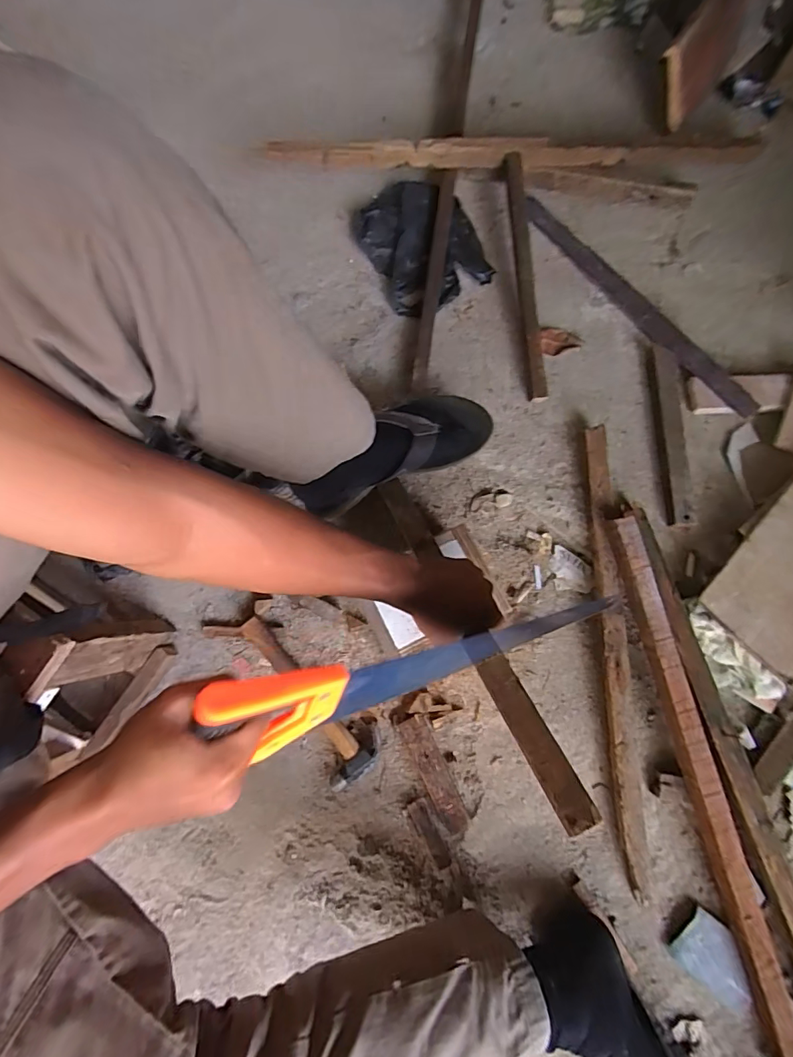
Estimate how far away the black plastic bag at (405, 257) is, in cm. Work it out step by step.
Edge pixels: (386, 185), (451, 302)
Physical size parallel to the image plane ≈ 20.3 cm
Apparent size = √((451 - 386)² + (302 - 185)²) = 134 px
Focal length ≈ 470 px
Depth = focal length · physical size / apparent size = 470 · 20.3 / 134 = 71.2 cm
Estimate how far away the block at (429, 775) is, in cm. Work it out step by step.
Edge pixels: (409, 717), (462, 835)
Physical size parallel to the image plane ≈ 16.6 cm
Apparent size = √((462 - 409)² + (835 - 717)²) = 129 px
Depth = focal length · physical size / apparent size = 470 · 16.6 / 129 = 60.5 cm
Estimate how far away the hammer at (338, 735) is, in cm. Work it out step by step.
Edge pixels: (254, 615), (353, 782)
Physical size parallel to the image plane ≈ 25.9 cm
Apparent size = √((353 - 254)² + (782 - 615)²) = 194 px
Depth = focal length · physical size / apparent size = 470 · 25.9 / 194 = 62.7 cm
